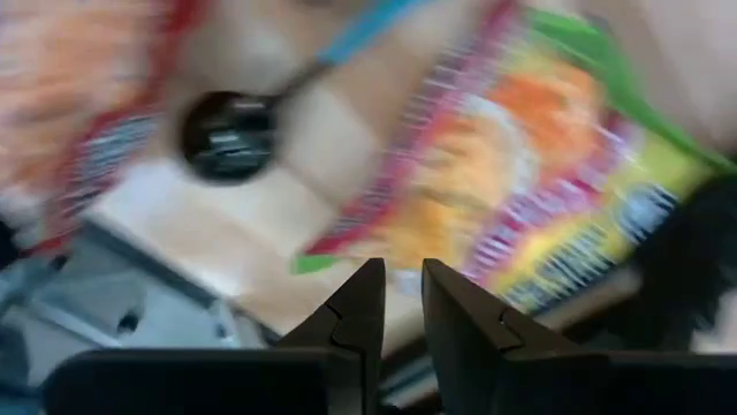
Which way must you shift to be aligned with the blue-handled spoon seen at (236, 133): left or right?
left
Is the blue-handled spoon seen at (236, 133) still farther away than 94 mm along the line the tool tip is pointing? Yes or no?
No
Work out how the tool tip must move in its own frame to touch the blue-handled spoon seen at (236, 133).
70 mm left, then 29 mm up, then 74 mm forward
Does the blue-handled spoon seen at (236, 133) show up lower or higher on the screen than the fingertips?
Higher
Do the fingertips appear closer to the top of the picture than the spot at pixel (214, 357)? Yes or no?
Yes
